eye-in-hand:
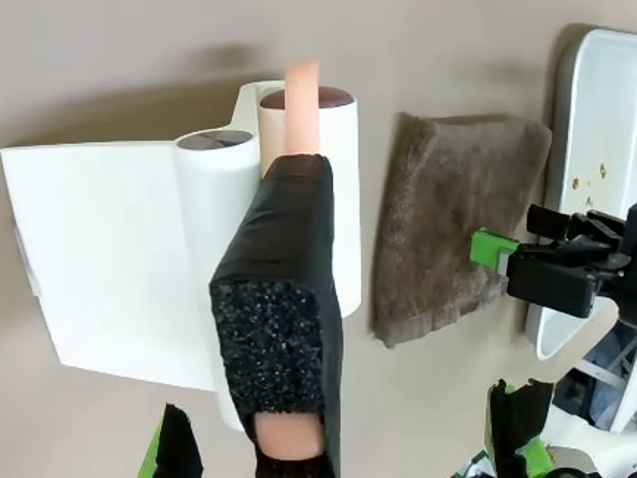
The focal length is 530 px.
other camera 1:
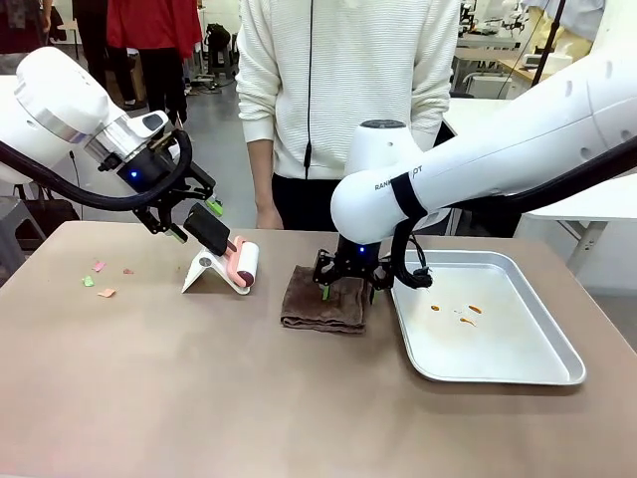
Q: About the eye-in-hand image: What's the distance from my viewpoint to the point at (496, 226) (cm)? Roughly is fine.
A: About 41 cm.
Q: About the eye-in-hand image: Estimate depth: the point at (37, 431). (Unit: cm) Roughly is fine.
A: About 22 cm.
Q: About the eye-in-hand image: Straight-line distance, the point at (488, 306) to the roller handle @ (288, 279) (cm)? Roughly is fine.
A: About 41 cm.
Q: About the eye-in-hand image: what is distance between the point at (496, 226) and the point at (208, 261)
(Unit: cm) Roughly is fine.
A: About 31 cm.
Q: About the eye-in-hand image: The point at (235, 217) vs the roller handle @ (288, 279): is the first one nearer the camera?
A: No.
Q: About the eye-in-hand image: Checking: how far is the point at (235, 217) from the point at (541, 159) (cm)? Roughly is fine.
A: About 34 cm.
